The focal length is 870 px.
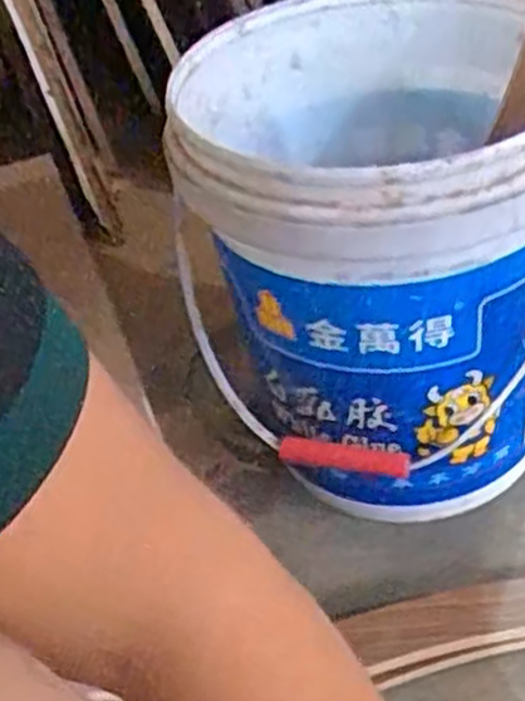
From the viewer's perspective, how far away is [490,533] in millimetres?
705

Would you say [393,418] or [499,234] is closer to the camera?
[499,234]

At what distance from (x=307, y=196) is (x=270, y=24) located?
0.251 m

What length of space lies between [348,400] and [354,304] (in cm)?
9.5

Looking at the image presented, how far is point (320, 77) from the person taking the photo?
29.26 inches

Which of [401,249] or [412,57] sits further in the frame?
[412,57]

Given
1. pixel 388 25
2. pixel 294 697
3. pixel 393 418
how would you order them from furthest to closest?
pixel 388 25
pixel 393 418
pixel 294 697

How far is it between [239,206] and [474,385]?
0.214m

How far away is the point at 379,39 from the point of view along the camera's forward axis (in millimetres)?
734

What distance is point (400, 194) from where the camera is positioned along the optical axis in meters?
0.511

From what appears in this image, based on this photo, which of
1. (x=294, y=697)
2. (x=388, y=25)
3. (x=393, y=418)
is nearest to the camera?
(x=294, y=697)

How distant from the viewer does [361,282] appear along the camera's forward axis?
0.558 meters

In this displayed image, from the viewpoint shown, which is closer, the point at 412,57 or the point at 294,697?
the point at 294,697

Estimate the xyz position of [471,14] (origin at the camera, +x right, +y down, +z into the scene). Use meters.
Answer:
(0.161, -0.254, 0.683)

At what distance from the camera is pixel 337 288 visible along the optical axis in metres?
0.569

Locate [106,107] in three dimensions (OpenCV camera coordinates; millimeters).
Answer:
(-185, -292, 1149)

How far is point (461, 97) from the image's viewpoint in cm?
73.1

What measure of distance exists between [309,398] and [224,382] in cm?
9.0

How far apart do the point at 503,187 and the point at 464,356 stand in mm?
134

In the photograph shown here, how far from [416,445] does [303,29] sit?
338 mm

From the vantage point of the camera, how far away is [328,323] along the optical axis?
0.595m

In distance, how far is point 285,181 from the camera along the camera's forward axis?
1.715ft

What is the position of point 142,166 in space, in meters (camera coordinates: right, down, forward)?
(-0.147, -0.229, 1.176)
